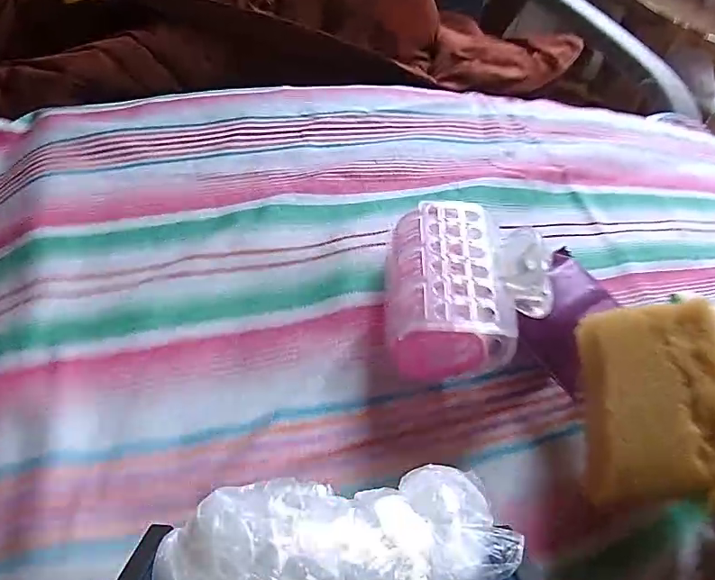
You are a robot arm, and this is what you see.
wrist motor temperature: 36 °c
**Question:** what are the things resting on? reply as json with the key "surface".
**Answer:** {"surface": "striped cloth"}

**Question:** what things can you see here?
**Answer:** there's a pink and clear plastic roller-like item with holes, a yellow sponge-like block, something flat and purple, a bundle of clear plastic at the bottom, and some reddish-brown fabric at the back, all around a striped cloth.

**Question:** How far does point (646, 141) lie from the point of view of this shot? Answer in cm. Answer in JSON.
**Answer:** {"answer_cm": 39.7}

**Question:** Is it the case that point (38, 304) lies farther from the camera than point (705, 72)? Answer in JSON.
**Answer:** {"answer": false}

**Question:** What distance is the pink hair roller at (450, 289) from the camera at? Answer in cm. Answer in JSON.
**Answer:** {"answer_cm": 19.3}

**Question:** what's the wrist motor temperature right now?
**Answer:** 36 °c

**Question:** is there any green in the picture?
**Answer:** yes, there's some green in it.

